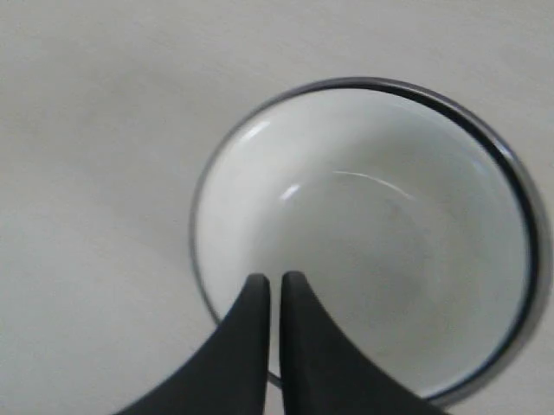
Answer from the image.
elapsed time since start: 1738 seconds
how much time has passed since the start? 1738 seconds have passed since the start.
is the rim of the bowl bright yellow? no, it's dark, nearly black
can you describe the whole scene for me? a shiny white round bowl with a dark rim sits on a pale, plain surface. two dark gripper fingers reach in from the bottom edge, overlapping the near side of the bowl. the bowl looks empty apart from some light reflections.
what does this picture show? it shows an empty white bowl with a dark rim on a light surface, with a gripper's dark fingers in front of it.
In this picture, how far from the camera is the surface at (169, 263)? Use m. Format: JSON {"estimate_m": 0.26}
How far are the surface at (321, 203) and the glossy off-white round bowl located at (381, 243) from each other? Use m. Format: JSON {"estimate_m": 0.04}
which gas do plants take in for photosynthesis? carbon dioxide
What depth would a depth sensor at the camera report for the surface at (322, 35)? Use m. Format: JSON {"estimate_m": 0.31}
